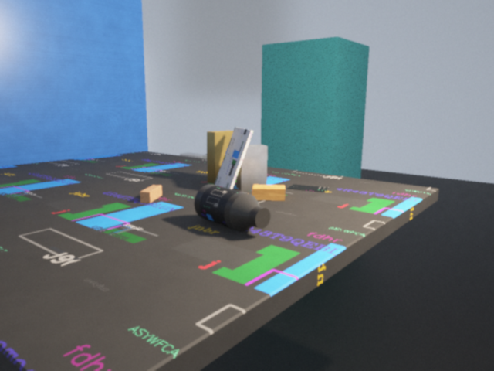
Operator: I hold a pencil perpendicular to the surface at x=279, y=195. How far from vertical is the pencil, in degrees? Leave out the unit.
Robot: 90
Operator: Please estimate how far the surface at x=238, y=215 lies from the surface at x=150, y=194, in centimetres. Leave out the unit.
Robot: 25.8
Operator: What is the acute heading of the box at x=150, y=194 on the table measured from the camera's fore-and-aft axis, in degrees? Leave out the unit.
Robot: 8
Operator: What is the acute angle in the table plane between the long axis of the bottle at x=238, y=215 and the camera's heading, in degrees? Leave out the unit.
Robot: 42
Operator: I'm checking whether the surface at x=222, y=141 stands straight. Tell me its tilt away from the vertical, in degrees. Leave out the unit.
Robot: 0
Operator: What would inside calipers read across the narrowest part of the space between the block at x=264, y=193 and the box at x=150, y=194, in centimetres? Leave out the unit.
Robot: 18.7
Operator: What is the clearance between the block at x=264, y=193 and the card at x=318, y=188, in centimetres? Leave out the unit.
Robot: 7.2
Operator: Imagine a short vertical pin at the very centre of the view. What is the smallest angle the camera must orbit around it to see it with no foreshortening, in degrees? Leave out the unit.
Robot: 12
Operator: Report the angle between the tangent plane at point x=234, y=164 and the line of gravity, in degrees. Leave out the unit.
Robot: 20
